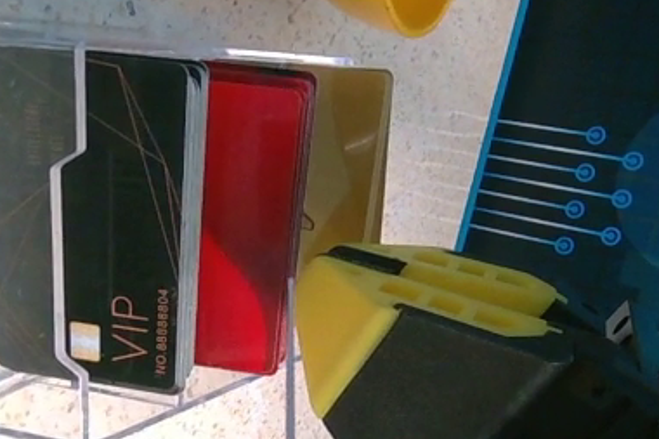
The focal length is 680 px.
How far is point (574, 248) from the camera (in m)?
0.670
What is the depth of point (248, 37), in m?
0.270
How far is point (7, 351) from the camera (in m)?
0.194
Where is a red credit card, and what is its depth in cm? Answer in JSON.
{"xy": [260, 108], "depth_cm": 18.4}
